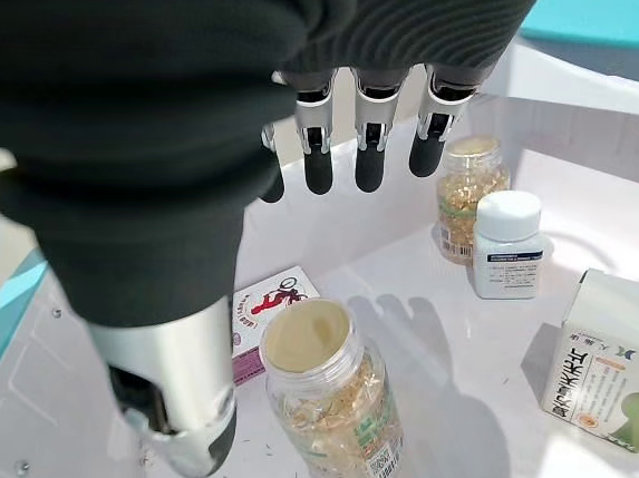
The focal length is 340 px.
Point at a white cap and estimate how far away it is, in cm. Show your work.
Position in the image: (509, 213)
Edges: (507, 191), (507, 241)
Apparent size = 241 - 191 = 50 px
Real size ≈ 3.6 cm
Depth = focal length · real size / apparent size = 340 · 3.6 / 50 = 24.5 cm
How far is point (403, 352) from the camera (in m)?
0.233
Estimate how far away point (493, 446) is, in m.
0.178
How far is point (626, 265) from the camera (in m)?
0.234
